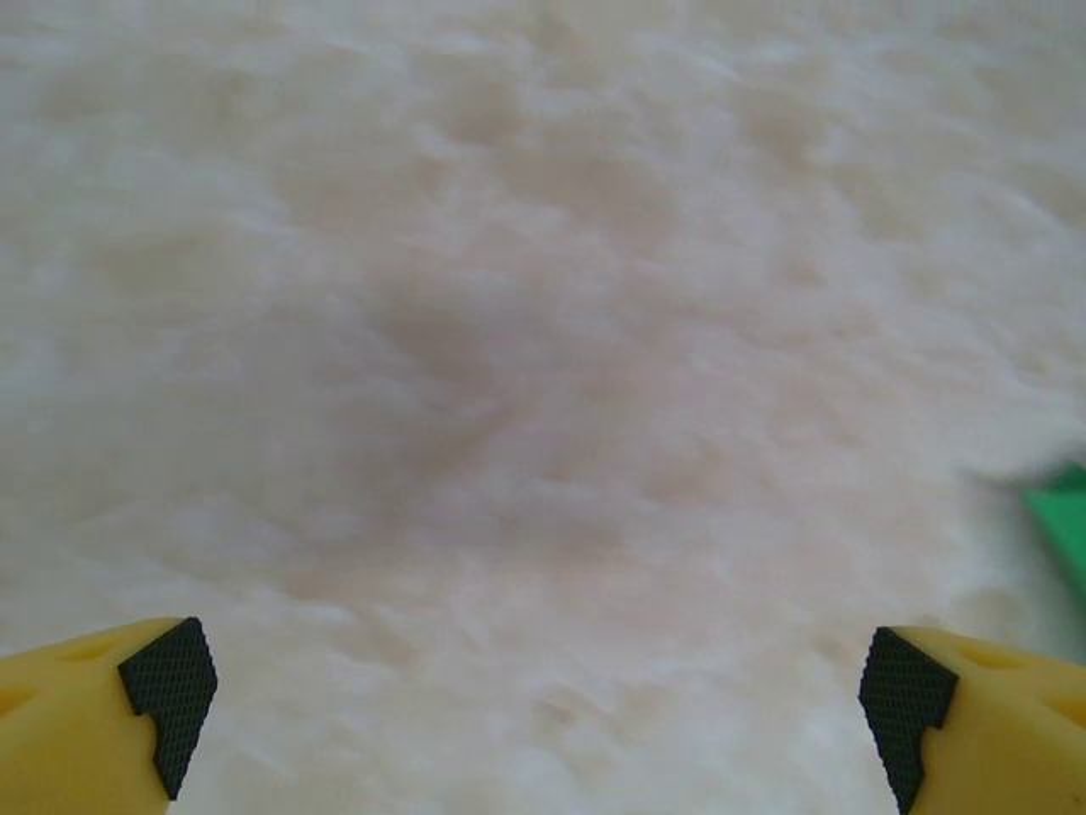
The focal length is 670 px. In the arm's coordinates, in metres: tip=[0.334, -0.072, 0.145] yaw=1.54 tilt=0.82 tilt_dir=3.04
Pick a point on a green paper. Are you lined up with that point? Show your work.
Green paper: pixel (1058, 505)
Going straight down, the gripper lands at: (505, 660)
Offset right in the picture: about 0.194 m
Offset up in the picture: about 0.054 m
Picture right, in the arm's axes = (cos(yaw), sin(yaw)) = (cos(1.54), sin(1.54)) = (0.031, 1.000)
Picture up, in the arm's axes = (-sin(yaw), cos(yaw)) = (-1.000, 0.031)
Move = offset right * picture right + offset up * picture up = 0.194 * (0.031, 1.000) + 0.054 * (-1.000, 0.031) = (-0.048, 0.196) m
Goal = tip + move = (0.334, -0.072) + (-0.048, 0.196) = (0.286, 0.124) m
Length of the move = sqrt((-0.048)^2 + 0.196^2) = 0.202 m
Lined up (within 0.02 m)? 0.202 >= 0.02, so no
